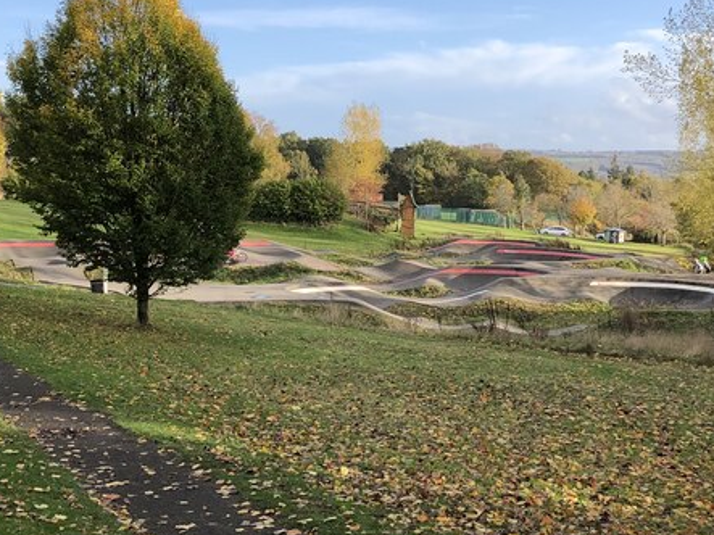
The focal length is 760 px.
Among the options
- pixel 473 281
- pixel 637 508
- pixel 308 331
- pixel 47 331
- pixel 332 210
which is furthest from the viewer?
pixel 332 210

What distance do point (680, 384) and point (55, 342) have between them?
14.5 meters

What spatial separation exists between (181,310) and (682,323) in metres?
18.7

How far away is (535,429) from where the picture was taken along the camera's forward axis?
12.5 metres

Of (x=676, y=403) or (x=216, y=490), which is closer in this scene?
(x=216, y=490)

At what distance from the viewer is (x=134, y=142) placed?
17.9m

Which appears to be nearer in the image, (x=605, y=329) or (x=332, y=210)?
(x=605, y=329)

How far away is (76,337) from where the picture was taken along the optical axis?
17.9m

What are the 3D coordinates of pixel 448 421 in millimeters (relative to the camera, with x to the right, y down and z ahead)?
(1563, 2608, 12834)

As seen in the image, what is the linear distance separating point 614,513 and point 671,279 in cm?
3453

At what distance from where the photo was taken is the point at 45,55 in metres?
18.5

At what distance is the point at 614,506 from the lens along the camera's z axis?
8723 mm

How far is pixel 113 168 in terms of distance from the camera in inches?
677

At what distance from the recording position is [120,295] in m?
29.9

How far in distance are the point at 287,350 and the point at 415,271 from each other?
1266 inches

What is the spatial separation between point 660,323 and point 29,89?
23.0m

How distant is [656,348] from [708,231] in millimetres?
4847

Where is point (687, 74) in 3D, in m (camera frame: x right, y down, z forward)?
(10.50, -6.12, 23.41)

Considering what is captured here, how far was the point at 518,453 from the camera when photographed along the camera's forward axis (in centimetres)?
1092

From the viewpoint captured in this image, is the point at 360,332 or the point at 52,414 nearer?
the point at 52,414

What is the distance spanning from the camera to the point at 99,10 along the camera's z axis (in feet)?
59.5

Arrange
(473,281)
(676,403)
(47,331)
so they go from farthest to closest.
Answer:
(473,281) > (47,331) > (676,403)

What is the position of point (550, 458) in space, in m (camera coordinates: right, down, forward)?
(2.76, 2.72, 10.73)
